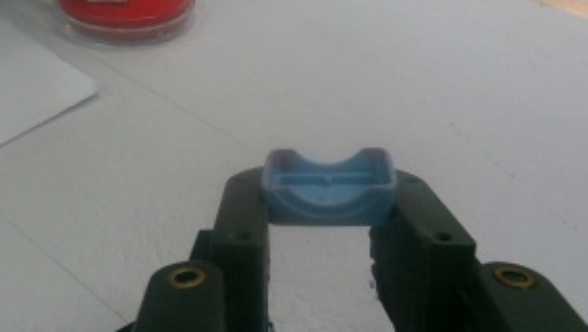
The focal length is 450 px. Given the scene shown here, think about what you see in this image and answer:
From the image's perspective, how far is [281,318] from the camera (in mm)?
152

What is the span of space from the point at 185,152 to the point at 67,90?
7.2cm

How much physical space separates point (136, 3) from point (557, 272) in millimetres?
253

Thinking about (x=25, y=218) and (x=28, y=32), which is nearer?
(x=25, y=218)

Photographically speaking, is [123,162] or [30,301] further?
[123,162]

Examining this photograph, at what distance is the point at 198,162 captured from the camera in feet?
0.646

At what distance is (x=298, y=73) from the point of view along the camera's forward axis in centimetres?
25.6

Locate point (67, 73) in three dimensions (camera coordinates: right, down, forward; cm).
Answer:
(-11.4, -4.7, 22.5)

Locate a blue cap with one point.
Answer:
(327, 191)

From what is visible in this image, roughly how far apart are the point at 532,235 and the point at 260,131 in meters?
0.129

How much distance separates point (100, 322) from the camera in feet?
0.464

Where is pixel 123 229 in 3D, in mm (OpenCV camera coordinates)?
(-64, 24, 167)

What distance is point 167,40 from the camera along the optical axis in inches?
10.26

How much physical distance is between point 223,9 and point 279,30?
0.042m

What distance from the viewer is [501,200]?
20.8cm

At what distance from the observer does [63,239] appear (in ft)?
0.525

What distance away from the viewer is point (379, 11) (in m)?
0.324

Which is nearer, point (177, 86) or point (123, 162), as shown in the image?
point (123, 162)
